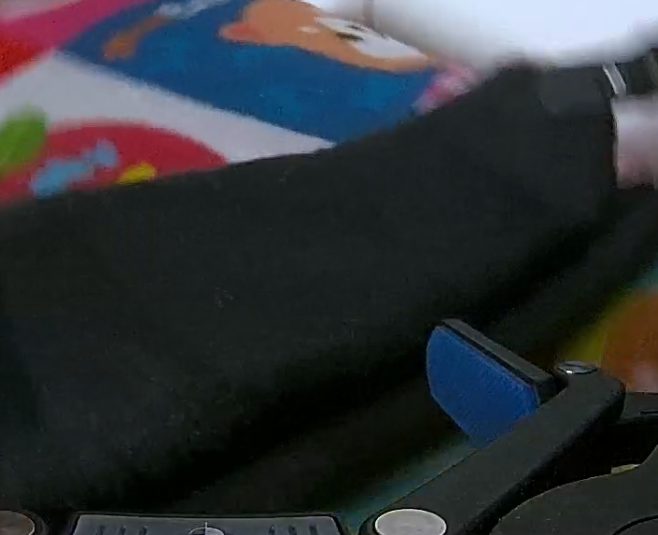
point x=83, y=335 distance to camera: 18.9 centimeters
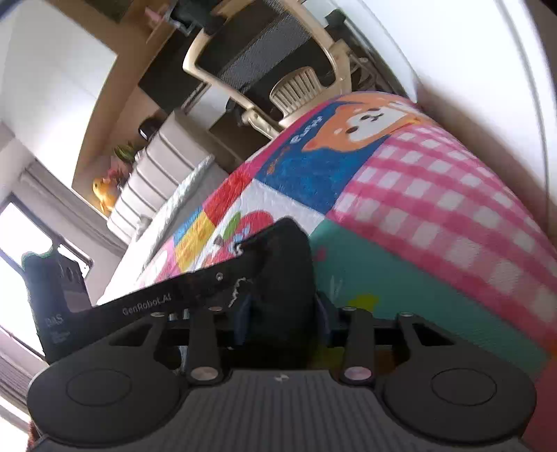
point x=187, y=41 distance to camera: 120.2 centimeters
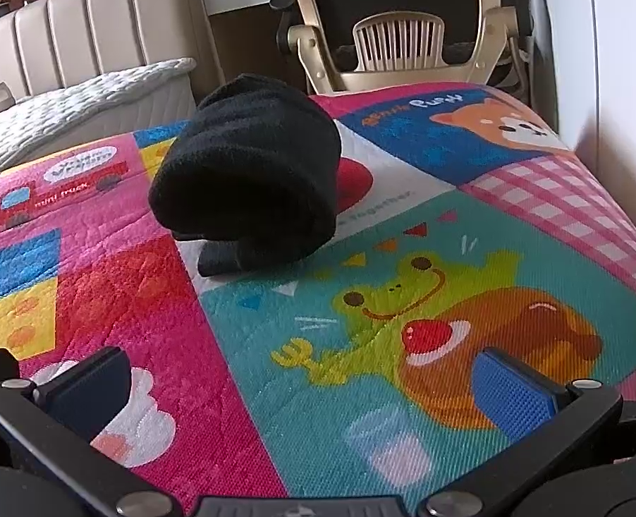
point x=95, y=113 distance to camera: 104.9 centimeters
